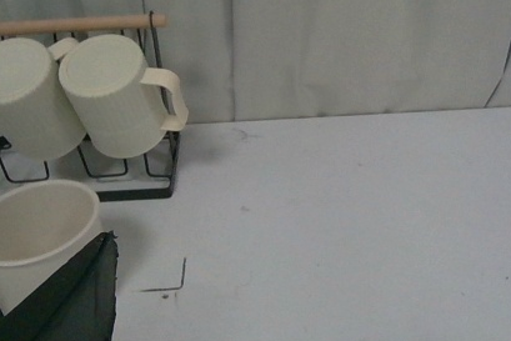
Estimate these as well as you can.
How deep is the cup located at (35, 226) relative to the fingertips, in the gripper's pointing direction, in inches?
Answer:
9.3 in.
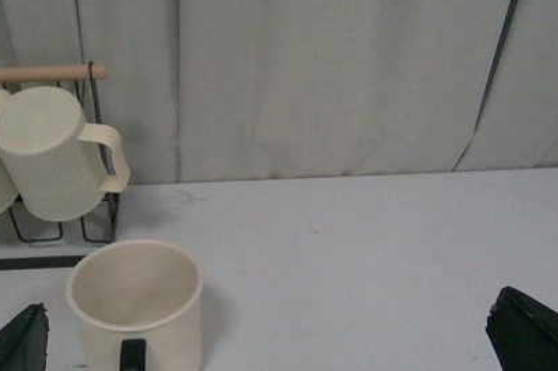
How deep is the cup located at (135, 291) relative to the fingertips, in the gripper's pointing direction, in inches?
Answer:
10.4 in.
